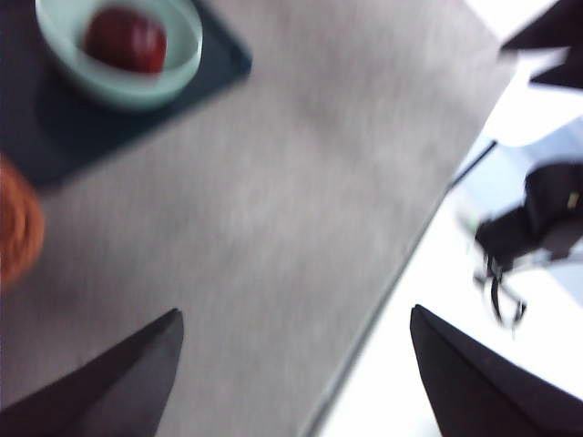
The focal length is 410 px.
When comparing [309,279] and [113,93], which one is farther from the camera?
[309,279]

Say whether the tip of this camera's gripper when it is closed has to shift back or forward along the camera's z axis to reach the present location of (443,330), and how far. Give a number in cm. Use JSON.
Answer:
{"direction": "back", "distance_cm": 2.1}

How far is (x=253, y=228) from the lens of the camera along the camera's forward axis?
1.226ft

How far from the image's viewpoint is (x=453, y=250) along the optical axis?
491mm

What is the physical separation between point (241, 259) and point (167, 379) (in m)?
0.25

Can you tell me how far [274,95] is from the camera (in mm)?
459

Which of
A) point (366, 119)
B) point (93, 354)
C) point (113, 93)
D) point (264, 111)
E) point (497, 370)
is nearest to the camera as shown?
point (497, 370)

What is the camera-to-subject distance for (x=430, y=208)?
50.8cm

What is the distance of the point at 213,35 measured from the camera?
44.6cm

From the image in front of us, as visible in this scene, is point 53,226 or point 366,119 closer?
point 53,226

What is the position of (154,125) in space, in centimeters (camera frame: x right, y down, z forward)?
(-12.7, -8.3, 36.5)

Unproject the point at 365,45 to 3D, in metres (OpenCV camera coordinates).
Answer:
(0.096, -0.248, 0.591)

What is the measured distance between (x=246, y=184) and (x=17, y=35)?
22.2 centimetres

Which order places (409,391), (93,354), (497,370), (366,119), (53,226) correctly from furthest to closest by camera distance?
(366,119)
(409,391)
(53,226)
(93,354)
(497,370)

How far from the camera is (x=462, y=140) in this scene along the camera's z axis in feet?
2.00

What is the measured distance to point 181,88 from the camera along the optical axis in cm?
39.6

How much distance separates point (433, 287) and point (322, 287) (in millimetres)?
140

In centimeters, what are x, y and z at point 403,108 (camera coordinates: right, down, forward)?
(14.4, -15.2, 57.1)

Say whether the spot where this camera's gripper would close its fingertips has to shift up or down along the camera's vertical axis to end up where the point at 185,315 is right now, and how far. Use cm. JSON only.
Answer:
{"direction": "down", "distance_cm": 4.3}

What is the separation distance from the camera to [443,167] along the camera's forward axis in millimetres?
559

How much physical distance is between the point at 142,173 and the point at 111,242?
6.7cm

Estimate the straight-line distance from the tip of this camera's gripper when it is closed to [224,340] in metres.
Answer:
0.21

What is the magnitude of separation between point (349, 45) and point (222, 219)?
0.34m

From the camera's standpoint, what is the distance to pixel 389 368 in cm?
38.0

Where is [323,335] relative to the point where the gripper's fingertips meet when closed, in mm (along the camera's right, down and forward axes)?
(21, 73, 239)

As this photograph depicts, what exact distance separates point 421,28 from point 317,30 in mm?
240

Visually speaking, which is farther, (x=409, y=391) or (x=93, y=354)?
(x=409, y=391)
